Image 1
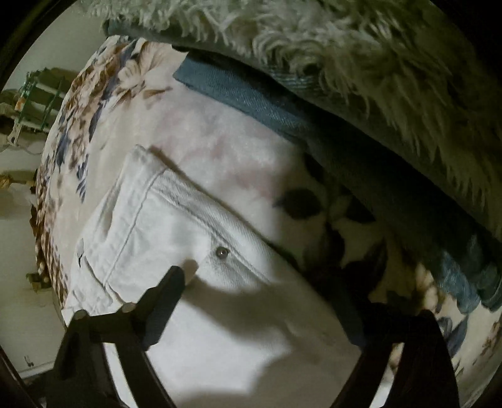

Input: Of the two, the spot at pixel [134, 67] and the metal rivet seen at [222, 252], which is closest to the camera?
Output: the metal rivet seen at [222, 252]
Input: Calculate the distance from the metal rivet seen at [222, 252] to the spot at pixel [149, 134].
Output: 9.9 centimeters
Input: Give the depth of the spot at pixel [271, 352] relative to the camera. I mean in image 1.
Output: 9.2 centimeters
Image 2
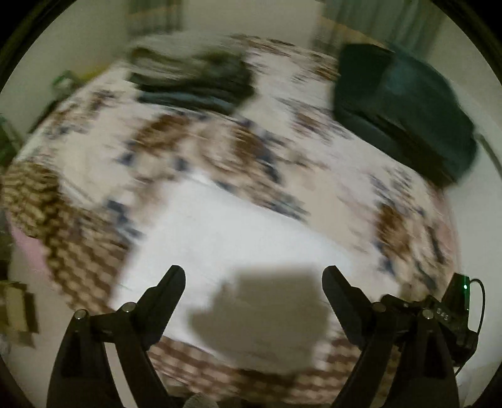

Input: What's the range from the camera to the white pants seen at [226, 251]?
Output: 28.6 centimeters
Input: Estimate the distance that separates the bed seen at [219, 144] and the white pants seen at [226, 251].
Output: 22.9 centimeters
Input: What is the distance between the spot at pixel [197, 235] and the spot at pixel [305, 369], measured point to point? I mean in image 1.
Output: 10.8 centimeters
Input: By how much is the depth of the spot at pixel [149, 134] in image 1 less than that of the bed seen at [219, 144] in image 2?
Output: 27.1 centimeters
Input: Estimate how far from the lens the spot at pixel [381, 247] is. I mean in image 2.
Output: 32.9 centimeters
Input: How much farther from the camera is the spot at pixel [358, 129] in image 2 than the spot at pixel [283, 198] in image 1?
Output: 39.7 centimeters
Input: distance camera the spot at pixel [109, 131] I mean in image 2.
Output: 36.5 centimeters
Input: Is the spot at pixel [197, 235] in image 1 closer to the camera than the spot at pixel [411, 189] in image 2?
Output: yes
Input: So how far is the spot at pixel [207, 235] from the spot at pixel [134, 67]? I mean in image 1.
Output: 20.0 centimeters
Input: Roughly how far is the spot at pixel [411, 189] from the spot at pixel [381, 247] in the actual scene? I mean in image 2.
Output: 27.9 centimeters
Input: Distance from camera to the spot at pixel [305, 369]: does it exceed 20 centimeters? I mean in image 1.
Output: no
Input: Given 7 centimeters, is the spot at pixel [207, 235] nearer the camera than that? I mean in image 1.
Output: no
